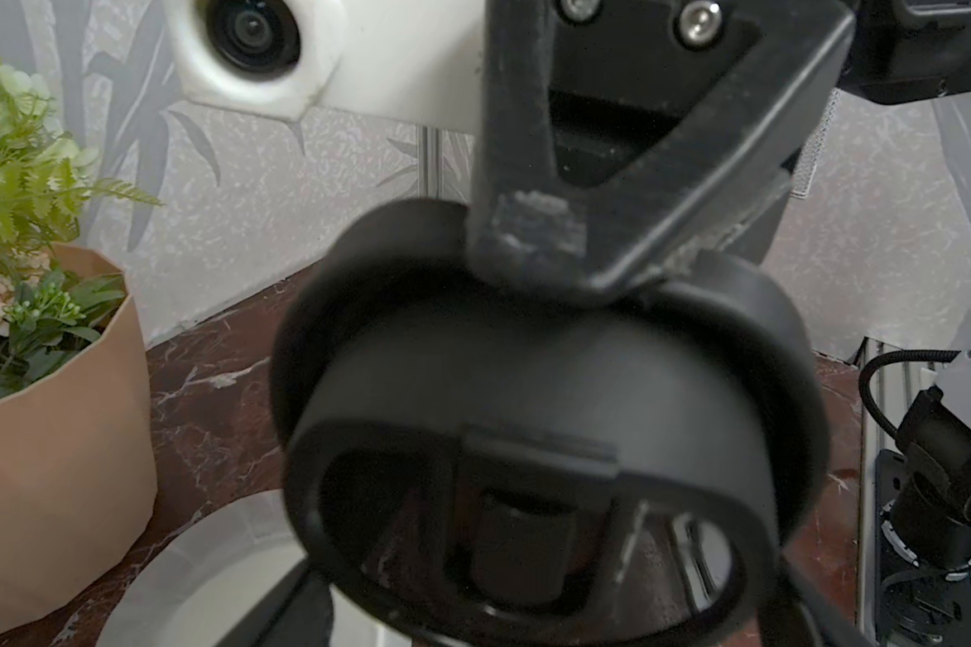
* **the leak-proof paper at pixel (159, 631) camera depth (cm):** 22.1
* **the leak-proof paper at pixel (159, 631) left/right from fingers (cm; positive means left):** 15.4
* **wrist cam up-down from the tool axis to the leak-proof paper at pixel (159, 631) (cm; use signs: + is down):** 13.3
